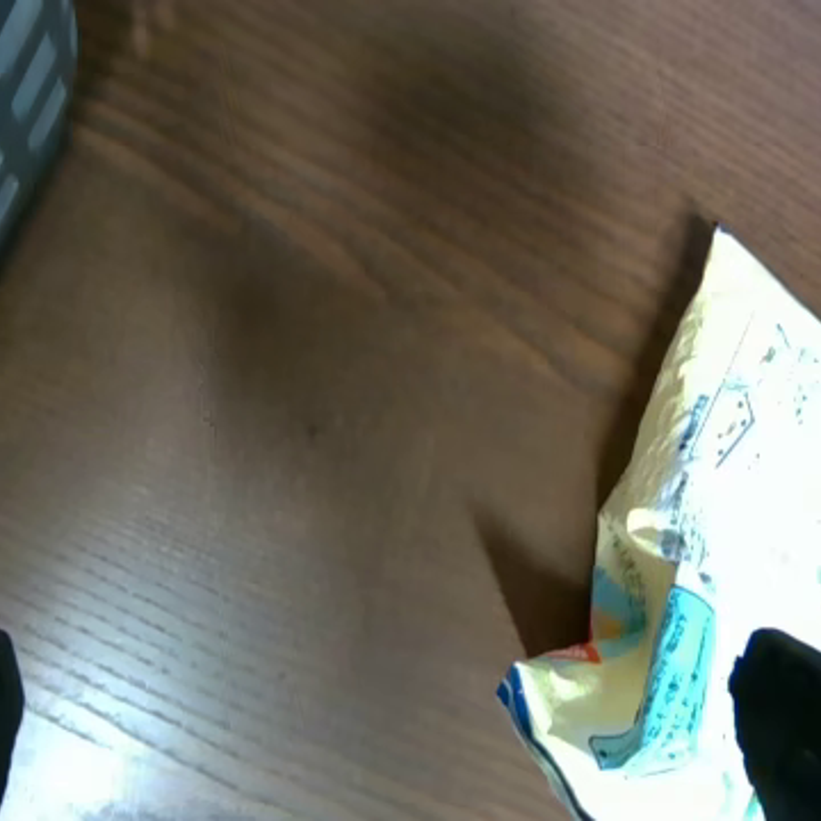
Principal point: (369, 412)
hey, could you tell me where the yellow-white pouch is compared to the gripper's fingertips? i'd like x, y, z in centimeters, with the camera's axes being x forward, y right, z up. (15.2, 14.1, 1.8)
